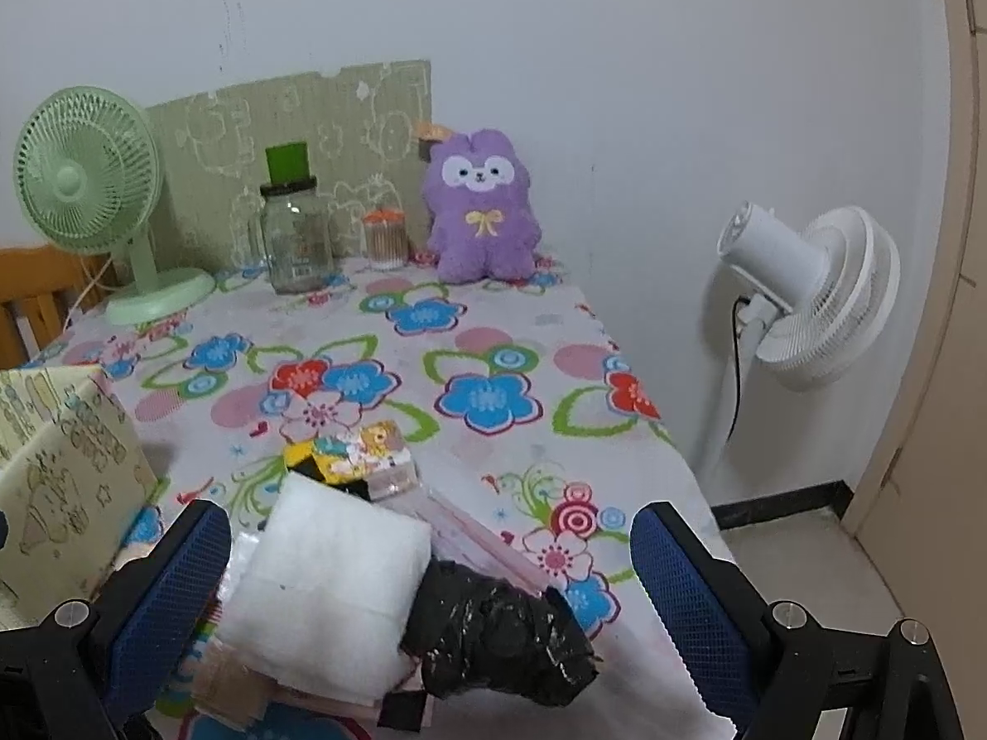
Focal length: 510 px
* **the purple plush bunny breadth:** 12.0 cm
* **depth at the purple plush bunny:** 58.8 cm
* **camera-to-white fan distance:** 52.4 cm
